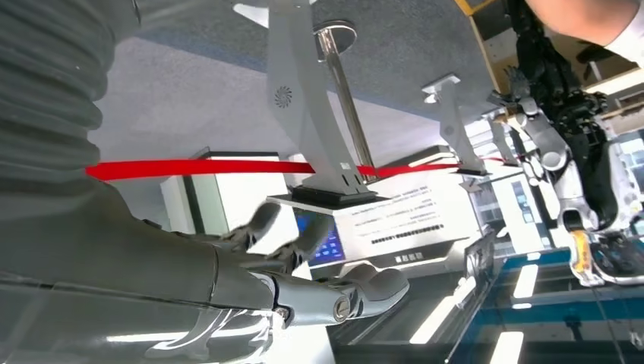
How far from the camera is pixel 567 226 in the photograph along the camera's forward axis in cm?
147.6

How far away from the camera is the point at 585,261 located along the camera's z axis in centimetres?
157.6

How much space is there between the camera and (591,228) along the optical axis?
4.740ft

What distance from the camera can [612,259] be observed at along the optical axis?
5.237 ft

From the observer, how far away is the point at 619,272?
1.576 meters

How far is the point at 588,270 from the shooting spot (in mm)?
1588
